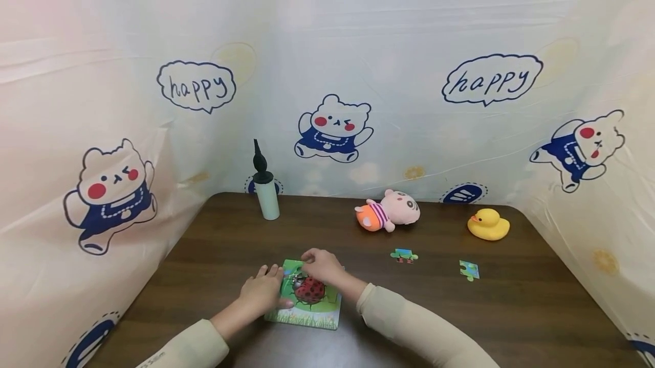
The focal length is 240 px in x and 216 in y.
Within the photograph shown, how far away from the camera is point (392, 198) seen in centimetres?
69.2

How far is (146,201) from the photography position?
51.0 cm

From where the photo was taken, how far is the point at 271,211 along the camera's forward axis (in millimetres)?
703

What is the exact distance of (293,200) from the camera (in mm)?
815

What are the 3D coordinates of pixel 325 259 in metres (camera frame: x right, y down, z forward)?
(-0.022, 0.168, 0.481)

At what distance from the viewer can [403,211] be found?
2.178ft

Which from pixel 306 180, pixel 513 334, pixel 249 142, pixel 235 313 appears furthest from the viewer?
pixel 306 180

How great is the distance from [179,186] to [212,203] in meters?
0.140

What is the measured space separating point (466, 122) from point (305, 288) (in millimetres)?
564

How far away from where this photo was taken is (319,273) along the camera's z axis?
1.447 ft

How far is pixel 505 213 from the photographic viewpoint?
77.2 centimetres

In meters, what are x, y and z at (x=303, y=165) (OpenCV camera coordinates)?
(-0.096, -0.058, 0.709)

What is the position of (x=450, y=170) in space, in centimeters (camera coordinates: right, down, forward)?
(32.8, -4.2, 68.9)

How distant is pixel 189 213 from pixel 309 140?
42.0 centimetres

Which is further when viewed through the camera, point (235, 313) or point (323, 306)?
point (323, 306)

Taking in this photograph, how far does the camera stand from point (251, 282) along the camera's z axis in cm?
47.9

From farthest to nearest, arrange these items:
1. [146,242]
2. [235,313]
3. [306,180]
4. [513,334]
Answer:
[306,180] → [146,242] → [513,334] → [235,313]

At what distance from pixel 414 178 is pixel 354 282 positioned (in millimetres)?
408

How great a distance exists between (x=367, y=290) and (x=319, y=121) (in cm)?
42.3

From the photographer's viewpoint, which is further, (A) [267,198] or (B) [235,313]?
(A) [267,198]

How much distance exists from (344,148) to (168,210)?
1.584 feet

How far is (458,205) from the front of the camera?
0.821m
